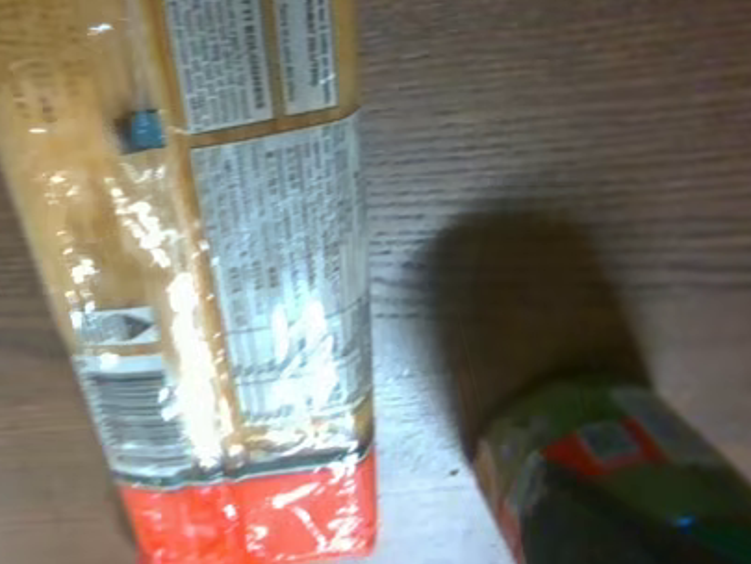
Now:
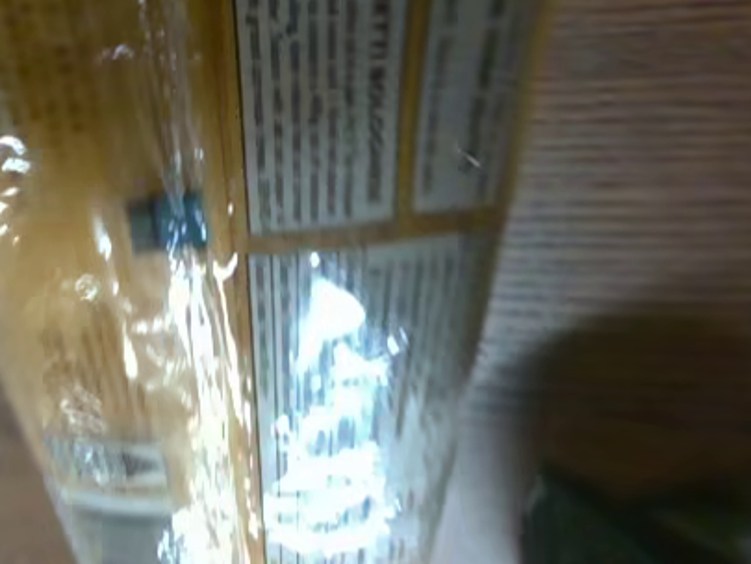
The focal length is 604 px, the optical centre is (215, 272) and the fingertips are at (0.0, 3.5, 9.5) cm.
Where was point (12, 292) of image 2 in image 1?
[43, 191]
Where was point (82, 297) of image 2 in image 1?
[89, 191]
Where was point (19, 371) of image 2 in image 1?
[50, 259]
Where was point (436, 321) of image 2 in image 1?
[317, 189]
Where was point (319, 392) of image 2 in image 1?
[250, 249]
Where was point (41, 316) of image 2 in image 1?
[63, 208]
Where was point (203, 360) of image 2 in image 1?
[172, 229]
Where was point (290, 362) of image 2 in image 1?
[226, 225]
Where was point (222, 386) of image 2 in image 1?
[187, 250]
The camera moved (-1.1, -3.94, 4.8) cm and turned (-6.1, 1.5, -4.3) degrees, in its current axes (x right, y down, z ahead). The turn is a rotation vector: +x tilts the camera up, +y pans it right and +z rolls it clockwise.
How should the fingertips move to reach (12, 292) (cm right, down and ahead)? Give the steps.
Match in image 1: (43, 191)
Lens distortion: small
Without the rotation = (43, 191) rotated by (6.1, -1.5, 4.3) degrees = (31, 110)
Disparity in y = 110 - 292 = -182 px
Pixels from centre = 110 - 272 = -162 px
Depth = (focal length × move down - pixels from centre × move ahead) / disparity = (604 × (-3.94) - (-162) × 4.8) / (-182) = (-2379.76 - (-777.6)) / (-182) = -1602.16 / (-182) = 8.8 cm
Right of the camera = (x - centre x) × depth / focal length = (12 - 215) × 8.8 / 604 = -3.0 cm
Down from the camera = (y - centre y) × depth / focal length = (292 - 272) × 8.8 / 604 = 0.3 cm
From the fingertips = (right, down, depth) - fingertips = (-3.0, 0.3, 8.8) - (0.0, 3.5, 9.5) = (-3.0, -3.2, -0.7) cm
Would closing now pinch that exact spot? no
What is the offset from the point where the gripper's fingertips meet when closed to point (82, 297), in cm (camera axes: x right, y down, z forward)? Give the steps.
Match in image 1: (89, 191)
Lens distortion: small
Without the rotation = (89, 191) rotated by (6.1, -1.5, 4.3) degrees = (79, 114)
Disparity in y = 114 - 297 = -183 px
Pixels from centre = 114 - 272 = -158 px
Depth = (focal length × move down - pixels from centre × move ahead) / disparity = (604 × (-3.94) - (-158) × 4.8) / (-183) = (-2379.76 - (-758.4)) / (-183) = -1621.36 / (-183) = 8.9 cm
Right of the camera = (x - centre x) × depth / focal length = (82 - 215) × 8.9 / 604 = -2.0 cm
Down from the camera = (y - centre y) × depth / focal length = (297 - 272) × 8.9 / 604 = 0.4 cm
From the fingertips = (right, down, depth) - fingertips = (-2.0, 0.4, 8.9) - (0.0, 3.5, 9.5) = (-2.0, -3.1, -0.6) cm
Would closing now pinch that exact spot? no
